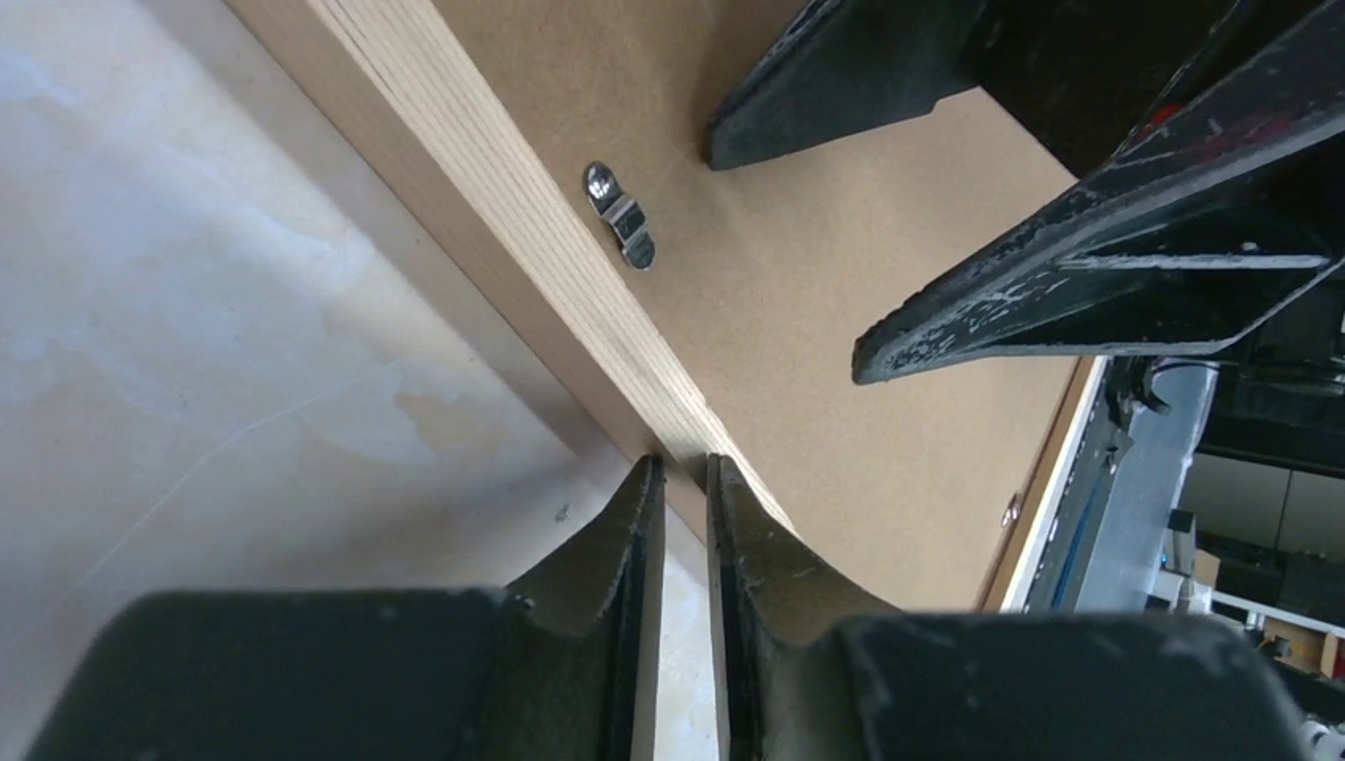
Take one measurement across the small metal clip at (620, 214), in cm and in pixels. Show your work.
Physical size ≈ 2.4 cm
Edges: (590, 164), (651, 264)
Size in pixels = sqrt((651 - 590)^2 + (264 - 164)^2) = 117 px
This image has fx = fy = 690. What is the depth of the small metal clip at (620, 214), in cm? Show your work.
Distance from the camera = focal length * physical size / size in pixels = 690 * 2.4 / 117 = 14.2 cm
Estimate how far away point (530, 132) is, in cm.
12.0
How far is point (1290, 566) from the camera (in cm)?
333.8
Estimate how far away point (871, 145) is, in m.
0.196
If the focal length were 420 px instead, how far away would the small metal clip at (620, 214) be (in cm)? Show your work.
Distance from the camera = focal length * physical size / size in pixels = 420 * 2.4 / 117 = 8.6 cm
